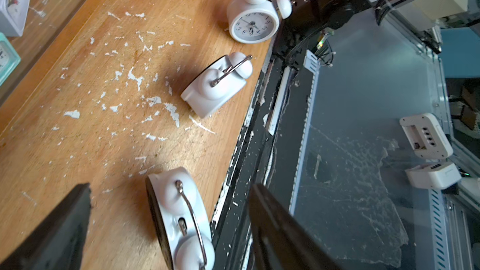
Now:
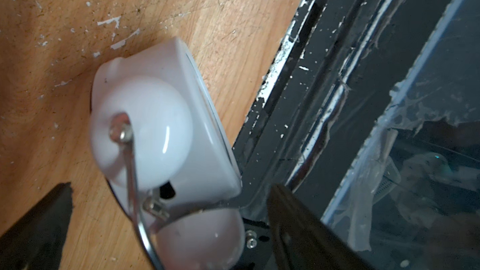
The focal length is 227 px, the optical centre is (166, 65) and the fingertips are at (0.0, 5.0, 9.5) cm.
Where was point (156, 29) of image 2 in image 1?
[163, 166]
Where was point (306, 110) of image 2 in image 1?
[240, 234]
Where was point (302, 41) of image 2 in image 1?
[232, 186]
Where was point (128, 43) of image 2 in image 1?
[148, 171]
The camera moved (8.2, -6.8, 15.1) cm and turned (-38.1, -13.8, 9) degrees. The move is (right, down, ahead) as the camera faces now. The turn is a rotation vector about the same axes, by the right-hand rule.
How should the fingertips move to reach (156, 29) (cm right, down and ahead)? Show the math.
Same point in image 1: (163, 166)
Lens distortion: small
Without the rotation = (163, 166) rotated by (38.1, 13.8, -9) degrees = (223, 3)
Parallax in x = 223 - 156 = 67 px
Pixels from centre = 223 - 166 = 57 px
Depth = (focal length × move right - pixels from centre × move ahead) / parallax = (227 × 8.2 - 57 × 15.1) / 67 = (1861.4 - 860.7) / 67 = 1000.7 / 67 = 14.9 cm
Right of the camera ≈ -0.7 cm
Down from the camera ≈ -2.2 cm
Offset = (right, down, depth) - fingertips = (-0.7, -2.2, 14.9) - (0.0, 5.0, 9.5) = (-0.7, -7.2, 5.4) cm
Would closing now pinch that exact spot? no
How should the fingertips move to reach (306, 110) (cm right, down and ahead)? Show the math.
Same point in image 1: (240, 234)
Lens distortion: small, but non-square pixels can throw off triangulation
Estimated depth ≈ 18.9 cm
Right of the camera ≈ 11.6 cm
Down from the camera ≈ 3.5 cm
Offset = (right, down, depth) - fingertips = (11.6, 3.5, 18.9) - (0.0, 5.0, 9.5) = (11.6, -1.5, 9.4) cm
Would closing now pinch that exact spot? no
